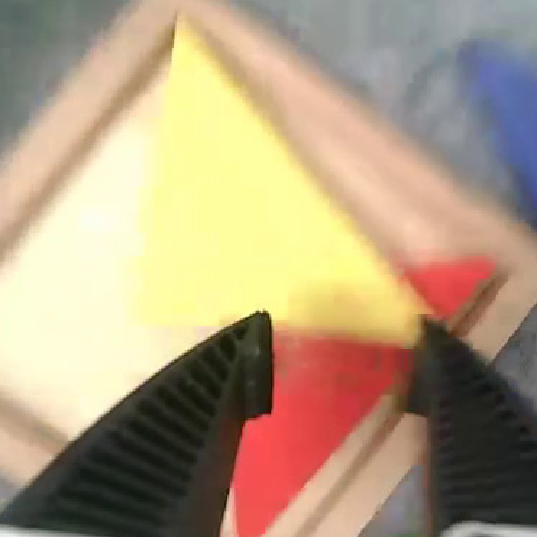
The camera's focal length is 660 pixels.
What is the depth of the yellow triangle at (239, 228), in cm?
16.0
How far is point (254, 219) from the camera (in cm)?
15.8
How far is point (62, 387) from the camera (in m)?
0.161
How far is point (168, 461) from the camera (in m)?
0.089
